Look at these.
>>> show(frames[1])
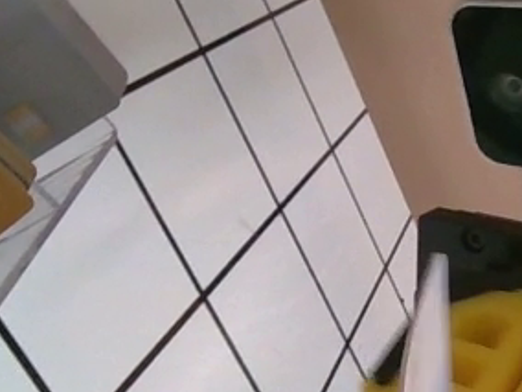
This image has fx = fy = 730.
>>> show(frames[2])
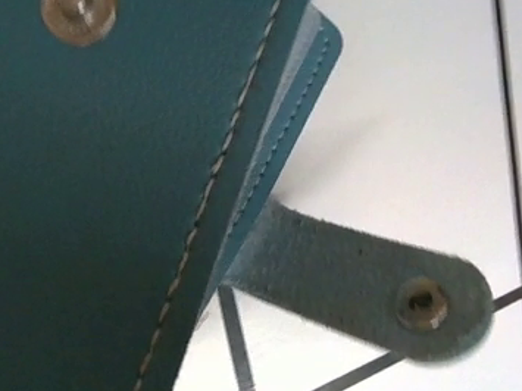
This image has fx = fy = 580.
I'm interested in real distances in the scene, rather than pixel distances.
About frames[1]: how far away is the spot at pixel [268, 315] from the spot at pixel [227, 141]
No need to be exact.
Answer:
Between the spot at pixel [227, 141] and the spot at pixel [268, 315], the distance is 4 in.
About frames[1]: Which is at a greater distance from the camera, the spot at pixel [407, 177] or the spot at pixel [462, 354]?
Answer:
Of the pair the spot at pixel [407, 177] and the spot at pixel [462, 354], the one farther out is the spot at pixel [407, 177].
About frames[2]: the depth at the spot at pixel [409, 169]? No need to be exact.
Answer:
The range from the camera to the spot at pixel [409, 169] is 6 in.
